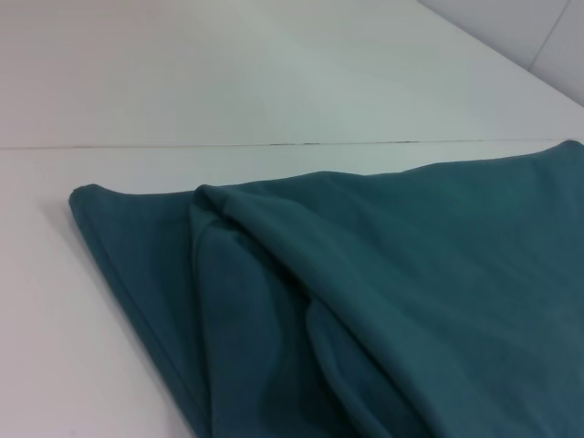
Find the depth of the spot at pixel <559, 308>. roughly 0.358 meters
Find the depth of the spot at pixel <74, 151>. roughly 0.330 meters
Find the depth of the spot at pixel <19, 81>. roughly 0.373 meters
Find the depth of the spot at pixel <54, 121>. roughly 0.348 meters
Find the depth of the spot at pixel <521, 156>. roughly 0.538 meters
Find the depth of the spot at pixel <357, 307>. roughly 0.245 meters
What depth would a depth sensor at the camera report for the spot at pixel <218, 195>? roughly 0.287 meters
